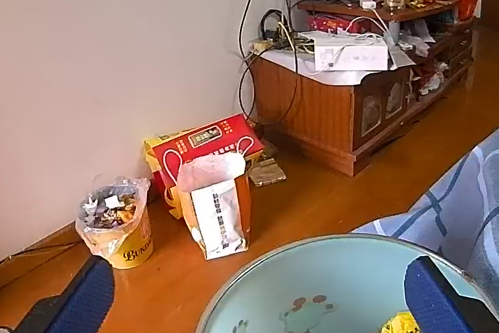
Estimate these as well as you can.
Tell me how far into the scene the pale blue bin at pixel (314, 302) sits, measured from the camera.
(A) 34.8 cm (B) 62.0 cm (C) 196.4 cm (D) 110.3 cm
A
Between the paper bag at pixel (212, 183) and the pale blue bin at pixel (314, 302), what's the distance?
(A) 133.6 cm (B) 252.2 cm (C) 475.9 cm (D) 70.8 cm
D
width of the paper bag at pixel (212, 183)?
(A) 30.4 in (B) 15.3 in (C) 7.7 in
C
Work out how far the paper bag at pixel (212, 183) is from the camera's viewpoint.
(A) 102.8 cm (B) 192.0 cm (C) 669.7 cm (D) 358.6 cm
A
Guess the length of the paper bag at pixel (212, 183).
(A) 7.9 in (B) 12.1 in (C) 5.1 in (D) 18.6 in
B
